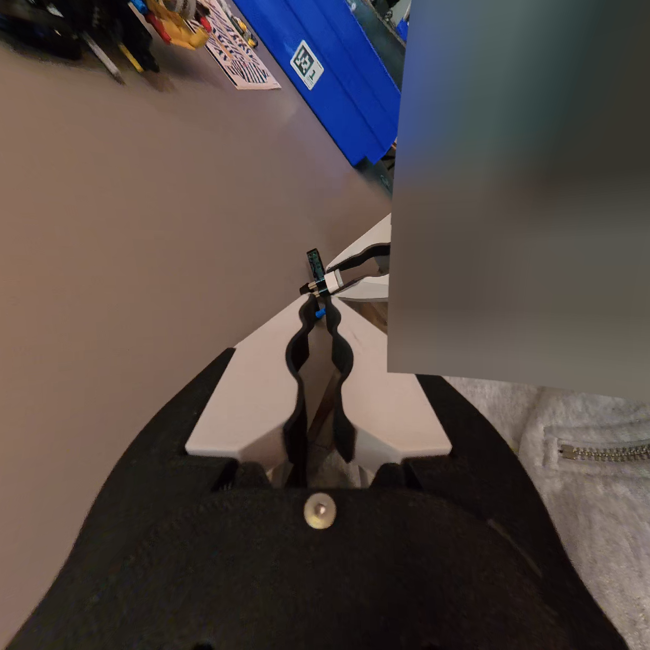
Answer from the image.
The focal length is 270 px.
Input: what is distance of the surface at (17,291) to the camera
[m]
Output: around 0.099 meters
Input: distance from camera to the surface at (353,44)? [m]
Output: around 0.330 meters
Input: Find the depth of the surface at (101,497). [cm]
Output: around 5.5 centimeters
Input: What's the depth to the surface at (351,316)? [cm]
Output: around 11.5 centimeters
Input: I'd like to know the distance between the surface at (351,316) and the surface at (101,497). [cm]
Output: around 9.1 centimeters
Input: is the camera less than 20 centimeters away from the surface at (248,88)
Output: no
